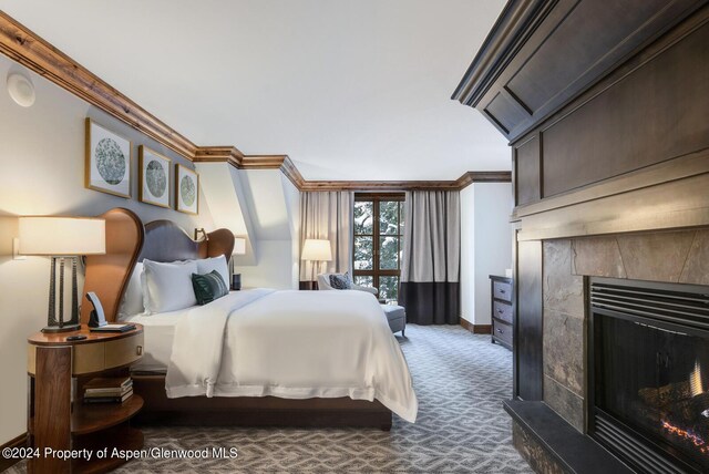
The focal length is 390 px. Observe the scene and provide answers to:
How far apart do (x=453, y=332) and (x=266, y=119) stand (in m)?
4.07

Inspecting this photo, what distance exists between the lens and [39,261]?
7.91ft

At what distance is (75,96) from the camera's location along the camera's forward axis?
2.71 m

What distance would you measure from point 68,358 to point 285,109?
2.30 meters

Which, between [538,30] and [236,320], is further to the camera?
[236,320]

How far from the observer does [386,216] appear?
678cm

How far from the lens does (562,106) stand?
2.07m

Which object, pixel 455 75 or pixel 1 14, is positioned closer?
pixel 1 14

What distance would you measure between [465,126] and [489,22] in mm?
1688

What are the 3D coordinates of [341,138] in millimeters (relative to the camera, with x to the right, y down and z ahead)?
(-134, -1028, 4117)

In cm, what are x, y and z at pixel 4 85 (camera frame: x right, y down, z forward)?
(-195, -84, 219)

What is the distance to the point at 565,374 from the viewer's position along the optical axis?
2.11 meters

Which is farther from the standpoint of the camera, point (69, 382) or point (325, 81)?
point (325, 81)

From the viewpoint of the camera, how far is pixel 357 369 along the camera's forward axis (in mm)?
2580

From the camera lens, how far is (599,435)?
184 centimetres

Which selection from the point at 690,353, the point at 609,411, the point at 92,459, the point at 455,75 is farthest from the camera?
the point at 455,75

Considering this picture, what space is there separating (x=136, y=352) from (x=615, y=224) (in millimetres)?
2608

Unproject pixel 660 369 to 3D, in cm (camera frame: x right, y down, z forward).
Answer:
(123, 53, 158)

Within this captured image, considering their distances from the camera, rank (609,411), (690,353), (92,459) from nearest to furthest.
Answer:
(690,353), (609,411), (92,459)

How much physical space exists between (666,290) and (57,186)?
3.33 meters

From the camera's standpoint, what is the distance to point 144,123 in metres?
3.51

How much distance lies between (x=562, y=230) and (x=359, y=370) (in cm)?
149

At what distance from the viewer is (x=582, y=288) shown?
200 cm
